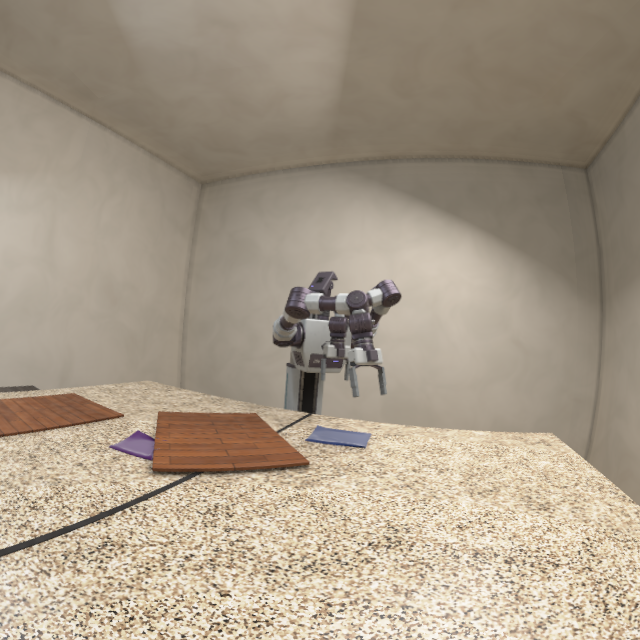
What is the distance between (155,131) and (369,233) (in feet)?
6.815

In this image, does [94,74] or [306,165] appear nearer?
[94,74]

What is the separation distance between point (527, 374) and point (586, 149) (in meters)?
1.941

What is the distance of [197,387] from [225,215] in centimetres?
181.9

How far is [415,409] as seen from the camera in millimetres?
2487

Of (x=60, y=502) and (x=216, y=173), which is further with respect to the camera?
(x=216, y=173)

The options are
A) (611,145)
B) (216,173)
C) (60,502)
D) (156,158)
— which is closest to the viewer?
(60,502)

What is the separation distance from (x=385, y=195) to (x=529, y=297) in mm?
1484

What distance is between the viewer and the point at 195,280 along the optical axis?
3294mm

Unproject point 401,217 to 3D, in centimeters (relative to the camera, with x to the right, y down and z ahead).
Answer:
(68.7, -86.4, 261.9)

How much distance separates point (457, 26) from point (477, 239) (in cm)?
165.5

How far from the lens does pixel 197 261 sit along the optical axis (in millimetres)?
3304

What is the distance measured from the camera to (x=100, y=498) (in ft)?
1.542

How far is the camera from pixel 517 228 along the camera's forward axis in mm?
2285

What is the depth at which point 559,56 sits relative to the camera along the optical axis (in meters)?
1.054

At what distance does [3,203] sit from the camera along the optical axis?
1.361m

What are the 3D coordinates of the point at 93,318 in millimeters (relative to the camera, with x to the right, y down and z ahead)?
(-1845, -12, 2235)

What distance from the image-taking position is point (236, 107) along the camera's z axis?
79.35 inches

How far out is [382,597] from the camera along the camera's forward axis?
325 mm

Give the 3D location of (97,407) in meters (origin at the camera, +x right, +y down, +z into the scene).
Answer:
(-0.843, 0.331, 1.015)

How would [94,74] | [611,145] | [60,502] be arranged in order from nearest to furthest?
[60,502] → [94,74] → [611,145]

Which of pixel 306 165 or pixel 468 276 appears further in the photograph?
pixel 306 165

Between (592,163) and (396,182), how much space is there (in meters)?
1.849
